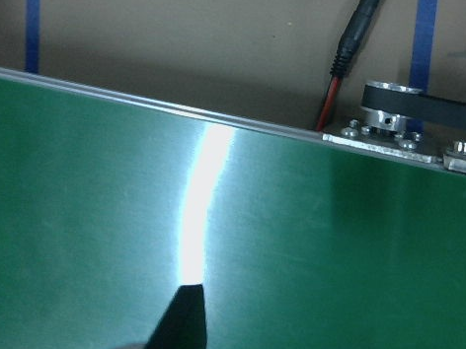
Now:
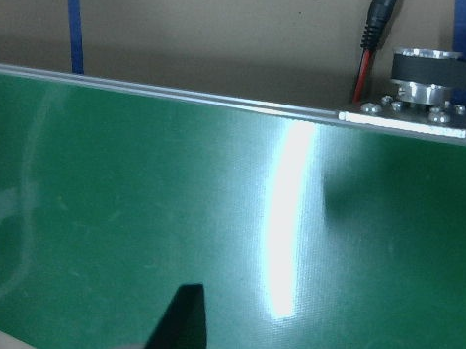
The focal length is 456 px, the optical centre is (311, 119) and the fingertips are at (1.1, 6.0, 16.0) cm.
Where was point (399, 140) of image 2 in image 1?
[375, 161]
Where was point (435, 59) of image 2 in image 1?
[402, 93]
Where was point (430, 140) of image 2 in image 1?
[402, 163]
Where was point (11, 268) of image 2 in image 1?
out of view
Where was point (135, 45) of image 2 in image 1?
[100, 49]
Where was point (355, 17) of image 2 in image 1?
[325, 46]
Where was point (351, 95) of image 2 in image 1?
[317, 115]
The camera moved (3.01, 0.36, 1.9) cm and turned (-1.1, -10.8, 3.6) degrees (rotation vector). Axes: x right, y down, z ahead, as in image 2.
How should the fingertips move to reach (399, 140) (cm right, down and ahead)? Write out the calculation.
In image 1: (375, 161)
Lens distortion: small
With the camera's turn undone = (375, 161) rotated by (1.1, 10.8, -3.6) degrees = (468, 147)
Shift in x = 468 - 399 = 69 px
Pixels from centre = 468 - 311 = 157 px
Depth = (focal length * move right - pixels from centre * move ahead) / shift = (456 * 3.01 - 157 * 1.9) / 69 = (1372.56 - 298.3) / 69 = 1074.26 / 69 = 15.6 cm
Right of the camera = (x - centre x) * depth / focal length = (399 - 311) * 15.6 / 456 = 3.0 cm
Down from the camera = (y - centre y) * depth / focal length = (140 - 119) * 15.6 / 456 = 0.7 cm
From the fingertips = (right, down, depth) - fingertips = (3.0, 0.7, 15.6) - (1.1, 6.0, 16.0) = (1.9, -5.3, -0.4) cm
Between the fingers? no
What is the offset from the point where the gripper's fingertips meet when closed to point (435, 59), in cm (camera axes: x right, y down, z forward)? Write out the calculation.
In image 1: (402, 93)
Lens distortion: small
With the camera's turn undone = (402, 93) rotated by (1.1, 10.8, -3.6) degrees = (494, 74)
Shift in x = 494 - 435 = 59 px
Pixels from centre = 494 - 311 = 183 px
Depth = (focal length * move right - pixels from centre * move ahead) / shift = (456 * 3.01 - 183 * 1.9) / 59 = (1372.56 - 347.7) / 59 = 1024.86 / 59 = 17.4 cm
Right of the camera = (x - centre x) * depth / focal length = (435 - 311) * 17.4 / 456 = 4.7 cm
Down from the camera = (y - centre y) * depth / focal length = (59 - 119) * 17.4 / 456 = -2.3 cm
From the fingertips = (right, down, depth) - fingertips = (4.7, -2.3, 17.4) - (1.1, 6.0, 16.0) = (3.6, -8.3, 1.4) cm
Between the fingers? no
